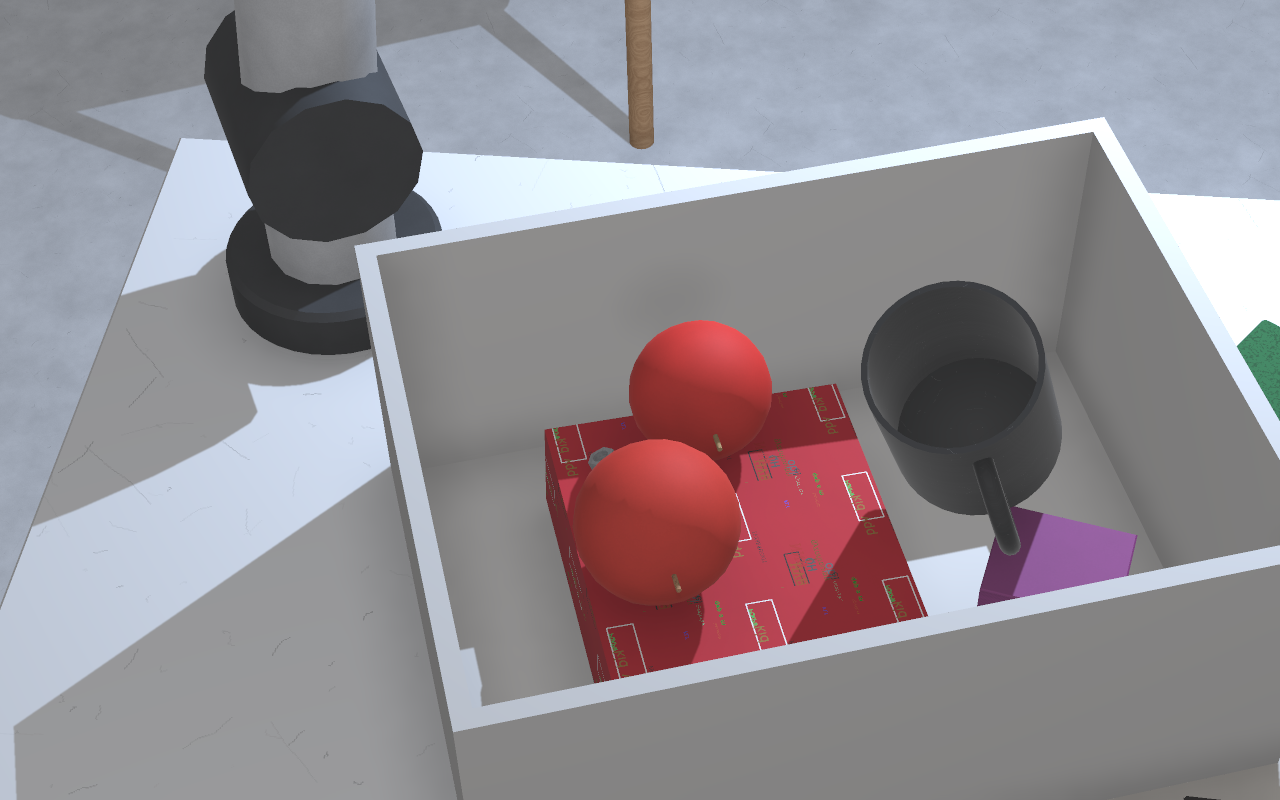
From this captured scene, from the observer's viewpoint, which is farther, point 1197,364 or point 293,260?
point 293,260

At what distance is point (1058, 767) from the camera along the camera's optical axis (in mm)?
1030

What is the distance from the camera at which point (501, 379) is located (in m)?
1.175

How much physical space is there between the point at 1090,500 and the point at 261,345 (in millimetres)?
489

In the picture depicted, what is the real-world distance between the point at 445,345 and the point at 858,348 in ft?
0.782

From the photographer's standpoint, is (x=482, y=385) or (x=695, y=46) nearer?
(x=482, y=385)

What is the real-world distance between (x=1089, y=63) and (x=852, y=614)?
1.616m

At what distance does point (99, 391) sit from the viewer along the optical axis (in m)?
1.264

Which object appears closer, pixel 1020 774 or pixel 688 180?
pixel 1020 774

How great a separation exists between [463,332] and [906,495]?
260 mm

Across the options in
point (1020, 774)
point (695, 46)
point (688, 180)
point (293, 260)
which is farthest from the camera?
point (695, 46)

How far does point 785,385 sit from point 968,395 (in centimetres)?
16.0

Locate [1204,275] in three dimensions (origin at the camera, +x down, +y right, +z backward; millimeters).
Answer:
(-75, 340, -1307)

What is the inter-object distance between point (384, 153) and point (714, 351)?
0.234 meters

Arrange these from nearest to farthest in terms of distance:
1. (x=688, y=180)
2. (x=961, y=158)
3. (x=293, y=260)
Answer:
(x=961, y=158), (x=293, y=260), (x=688, y=180)

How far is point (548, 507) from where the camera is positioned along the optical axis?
3.883 feet

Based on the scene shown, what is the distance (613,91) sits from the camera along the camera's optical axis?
8.300 ft

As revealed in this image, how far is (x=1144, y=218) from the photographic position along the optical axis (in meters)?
1.094

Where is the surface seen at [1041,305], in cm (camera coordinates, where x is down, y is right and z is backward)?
(-5.4, 22.8, -123.1)

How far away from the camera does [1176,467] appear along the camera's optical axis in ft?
3.643

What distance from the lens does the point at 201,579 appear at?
116.9cm

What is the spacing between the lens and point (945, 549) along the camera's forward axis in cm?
116.6

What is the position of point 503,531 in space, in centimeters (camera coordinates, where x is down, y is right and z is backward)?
(7.2, -7.4, -118.2)
